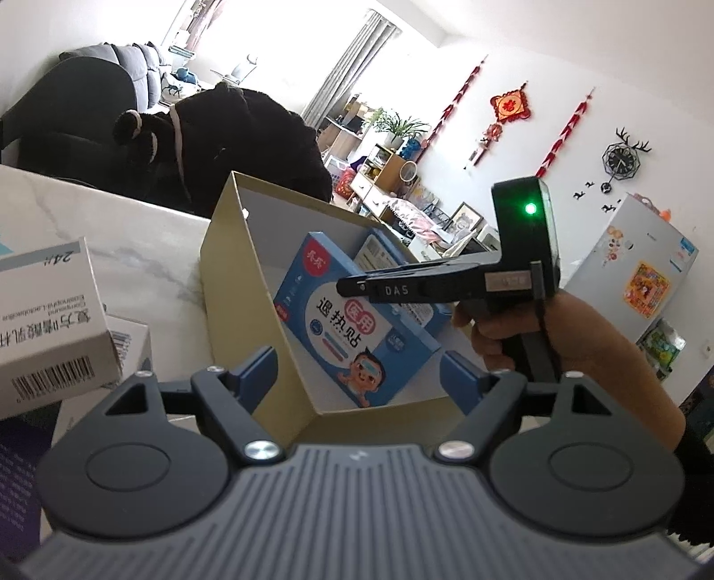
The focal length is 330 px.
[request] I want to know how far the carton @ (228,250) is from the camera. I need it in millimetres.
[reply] About 277 mm
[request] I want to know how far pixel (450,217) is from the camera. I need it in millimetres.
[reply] About 2869 mm
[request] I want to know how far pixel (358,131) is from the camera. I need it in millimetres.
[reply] About 4258 mm
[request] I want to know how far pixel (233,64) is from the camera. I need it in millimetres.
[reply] About 3526 mm
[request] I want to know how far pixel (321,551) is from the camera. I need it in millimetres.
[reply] About 35 mm
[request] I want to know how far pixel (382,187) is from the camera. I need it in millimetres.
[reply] About 3382 mm
